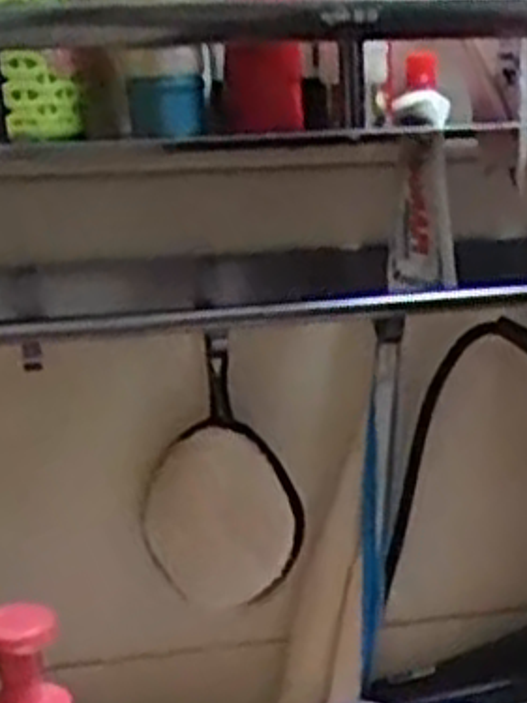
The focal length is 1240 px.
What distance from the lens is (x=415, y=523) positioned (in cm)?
79.6

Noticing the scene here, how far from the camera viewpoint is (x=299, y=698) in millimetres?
774

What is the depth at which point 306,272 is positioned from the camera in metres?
0.758

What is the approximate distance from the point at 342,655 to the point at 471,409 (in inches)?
6.94

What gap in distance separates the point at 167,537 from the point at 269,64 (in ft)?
0.933

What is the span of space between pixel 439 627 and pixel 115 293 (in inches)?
12.12

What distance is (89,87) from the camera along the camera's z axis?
610mm

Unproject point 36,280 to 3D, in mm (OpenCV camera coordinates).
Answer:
(-131, -41, 736)

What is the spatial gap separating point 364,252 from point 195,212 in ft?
0.340

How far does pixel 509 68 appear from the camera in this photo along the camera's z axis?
66.8 centimetres

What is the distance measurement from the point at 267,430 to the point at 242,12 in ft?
0.982

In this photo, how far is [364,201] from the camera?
75.4 centimetres

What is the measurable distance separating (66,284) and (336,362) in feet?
0.565

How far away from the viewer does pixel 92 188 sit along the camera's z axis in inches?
28.46

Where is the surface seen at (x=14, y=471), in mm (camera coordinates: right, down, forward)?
(-171, 83, 866)

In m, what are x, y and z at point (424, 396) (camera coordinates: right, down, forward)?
(0.100, 0.028, 0.768)

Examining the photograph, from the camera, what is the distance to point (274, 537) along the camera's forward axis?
0.729m

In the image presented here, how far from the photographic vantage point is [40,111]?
613 mm
